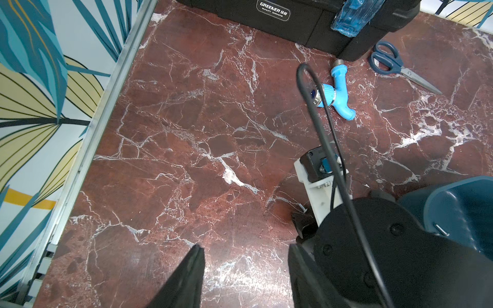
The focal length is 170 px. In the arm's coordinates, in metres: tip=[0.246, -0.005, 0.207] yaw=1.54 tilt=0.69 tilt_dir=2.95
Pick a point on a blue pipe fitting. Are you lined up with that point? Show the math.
Blue pipe fitting: pixel (336, 95)
Going straight down, the gripper lands at: (230, 212)
Error right in the image ≈ 0.184 m
Error up in the image ≈ 0.190 m
Image right, in the arm's axes = (cos(yaw), sin(yaw)) = (cos(1.54), sin(1.54)) = (0.031, 1.000)
Image up, in the arm's axes = (-sin(yaw), cos(yaw)) = (-1.000, 0.031)
Move = error right · image right + error up · image up = 0.184 · (0.031, 1.000) + 0.190 · (-1.000, 0.031) = (-0.184, 0.190) m
New position = tip + move = (0.246, -0.005) + (-0.184, 0.190) = (0.062, 0.185) m
Length of the move = √((-0.184)² + 0.190²) = 0.264 m
Lined up (within 0.02 m)? 0.264 ≥ 0.02, so no
